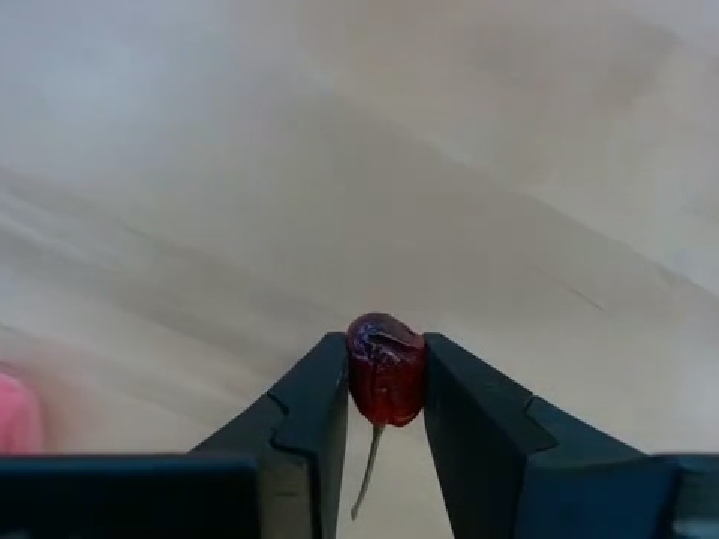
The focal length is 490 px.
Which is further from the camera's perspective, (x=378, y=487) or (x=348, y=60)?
(x=378, y=487)

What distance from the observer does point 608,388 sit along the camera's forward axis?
0.491 feet

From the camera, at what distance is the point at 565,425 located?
0.215ft

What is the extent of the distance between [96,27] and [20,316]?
0.078m

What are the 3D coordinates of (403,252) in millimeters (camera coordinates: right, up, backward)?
(12, 5, -136)

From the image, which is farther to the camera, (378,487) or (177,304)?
(378,487)

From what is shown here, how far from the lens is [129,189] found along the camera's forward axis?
0.119 meters

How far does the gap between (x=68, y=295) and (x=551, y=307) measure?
0.443ft

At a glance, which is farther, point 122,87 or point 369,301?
point 369,301

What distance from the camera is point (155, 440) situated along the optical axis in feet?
0.475

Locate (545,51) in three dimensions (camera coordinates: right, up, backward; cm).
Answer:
(4.7, 5.5, -12.2)

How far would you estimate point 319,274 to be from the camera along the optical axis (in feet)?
0.441

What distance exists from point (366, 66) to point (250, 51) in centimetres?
2.9

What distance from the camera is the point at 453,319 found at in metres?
0.142

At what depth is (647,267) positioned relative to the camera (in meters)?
0.139

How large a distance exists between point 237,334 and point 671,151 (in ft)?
0.418

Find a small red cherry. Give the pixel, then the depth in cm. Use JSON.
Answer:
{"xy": [387, 369], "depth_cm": 9.7}

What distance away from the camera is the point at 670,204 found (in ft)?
0.440
